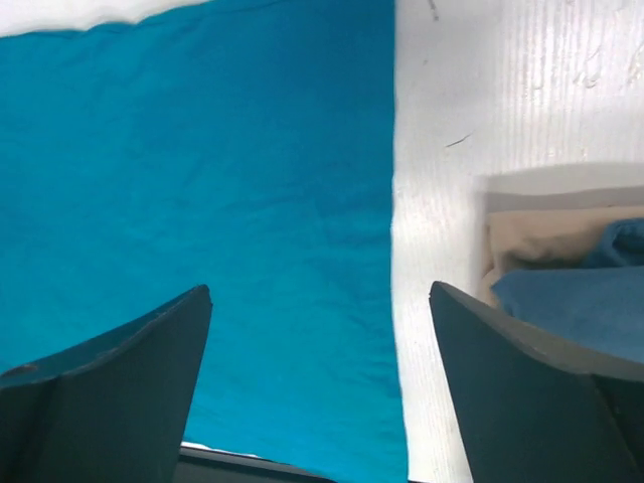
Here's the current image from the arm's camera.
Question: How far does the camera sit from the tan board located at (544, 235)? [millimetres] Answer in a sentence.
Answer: From the lens, the tan board located at (544, 235) is about 202 mm away.

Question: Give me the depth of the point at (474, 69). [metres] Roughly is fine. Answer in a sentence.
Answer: From where the picture was taken, the point at (474, 69) is about 0.20 m away.

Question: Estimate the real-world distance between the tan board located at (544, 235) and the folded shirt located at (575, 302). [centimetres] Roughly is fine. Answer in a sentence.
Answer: Measured point to point, the tan board located at (544, 235) and the folded shirt located at (575, 302) are 4 cm apart.

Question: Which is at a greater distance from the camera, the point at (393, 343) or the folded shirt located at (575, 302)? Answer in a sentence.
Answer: Comparing how far the point at (393, 343) and the folded shirt located at (575, 302) are from the camera, the farther is the point at (393, 343).

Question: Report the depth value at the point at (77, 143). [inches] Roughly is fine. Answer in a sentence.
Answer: The range from the camera to the point at (77, 143) is 11 in.

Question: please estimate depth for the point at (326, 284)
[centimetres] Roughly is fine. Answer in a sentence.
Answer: The range from the camera to the point at (326, 284) is 29 cm.

